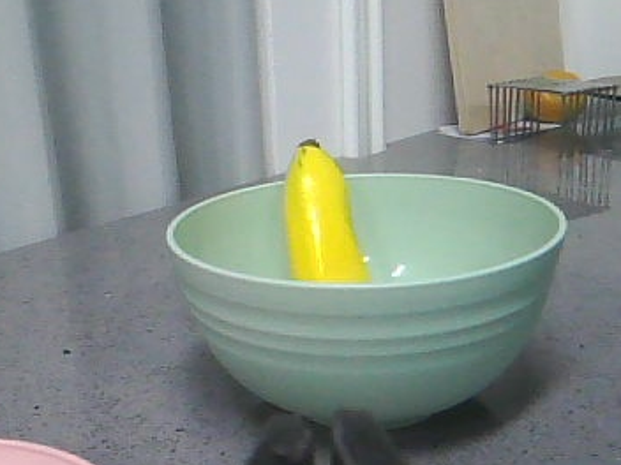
[INFO] deeper of the surface at (50, 361) and the surface at (392, 9): the surface at (392, 9)
[INFO] the surface at (385, 39) distance to camera: 1059 mm
[INFO] camera range to the surface at (487, 228): 488 mm
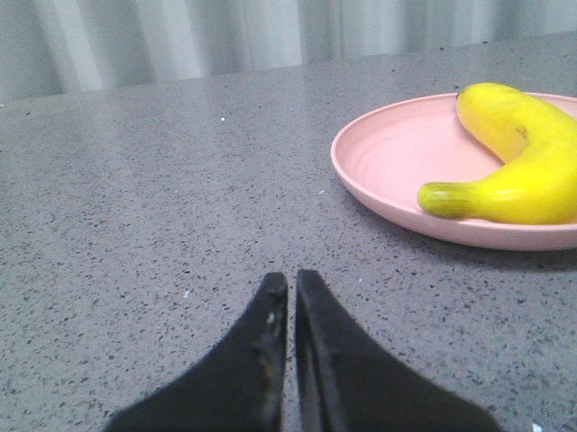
[INFO] deeper of the surface at (517, 355) and the surface at (473, 55): the surface at (473, 55)
[INFO] the surface at (408, 313) distance to camera: 201 mm
[INFO] camera range to the surface at (376, 282): 220 mm
